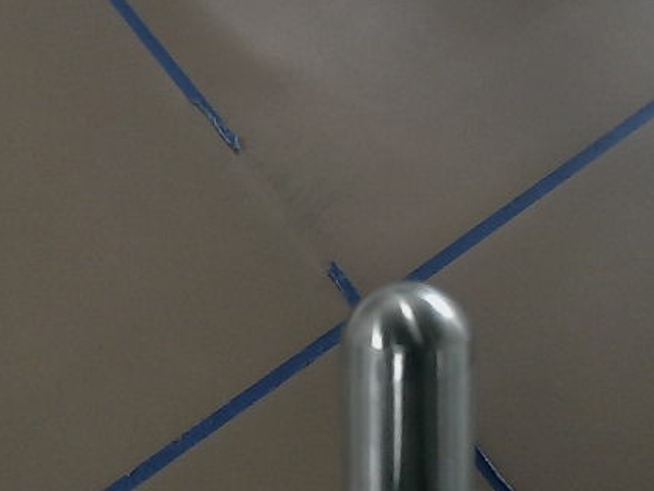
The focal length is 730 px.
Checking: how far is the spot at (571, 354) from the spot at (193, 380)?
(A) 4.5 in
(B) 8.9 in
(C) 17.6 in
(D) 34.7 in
B
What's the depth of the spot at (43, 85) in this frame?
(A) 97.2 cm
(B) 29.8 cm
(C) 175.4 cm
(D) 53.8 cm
D
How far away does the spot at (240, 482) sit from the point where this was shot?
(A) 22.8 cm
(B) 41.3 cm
B
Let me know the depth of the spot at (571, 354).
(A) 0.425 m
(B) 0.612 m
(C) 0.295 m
A
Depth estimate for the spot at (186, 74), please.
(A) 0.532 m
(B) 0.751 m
A
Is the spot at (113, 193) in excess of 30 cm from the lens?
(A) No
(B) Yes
B
